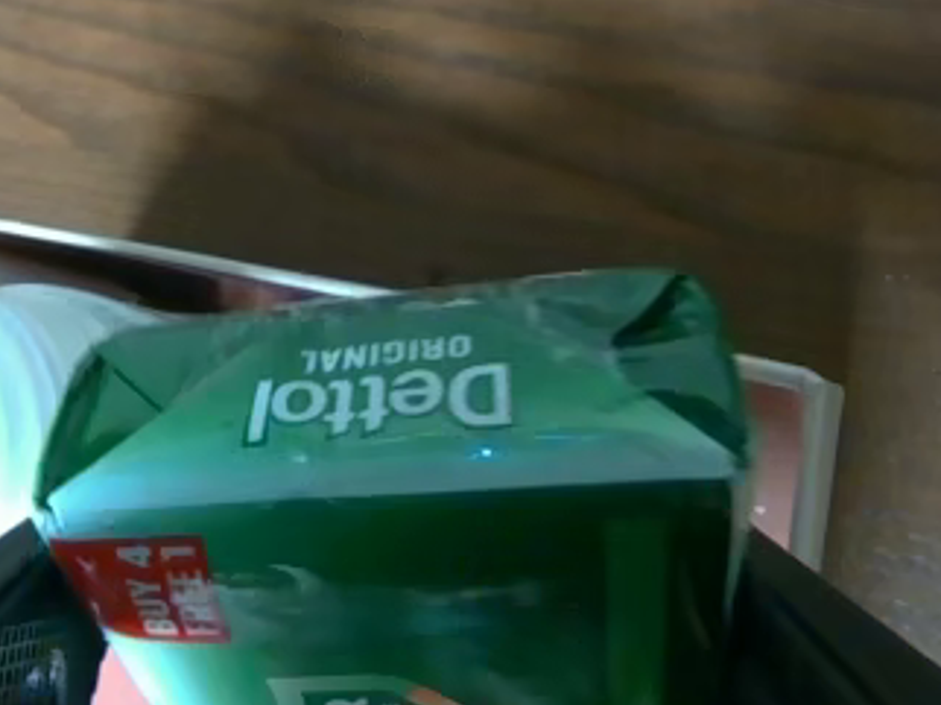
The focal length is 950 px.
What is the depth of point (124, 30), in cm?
28.4
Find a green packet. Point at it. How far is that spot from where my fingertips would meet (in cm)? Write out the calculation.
Where the fingertips would meet: at (383, 584), depth ≈ 9.5 cm
Green packet: at (390, 498), depth ≈ 7.0 cm
Forward = object depth - fingertip depth = 7.0 - 9.5 = -2.5 cm
Right of the fingertips ≈ 0.1 cm
Down from the fingertips ≈ -1.6 cm
Straight-line distance = √(forward² + right² + down²) = √((-2.5)² + 0.1² + (-1.6)²) = 3.0 cm
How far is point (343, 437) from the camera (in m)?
0.07
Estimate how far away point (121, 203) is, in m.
0.27
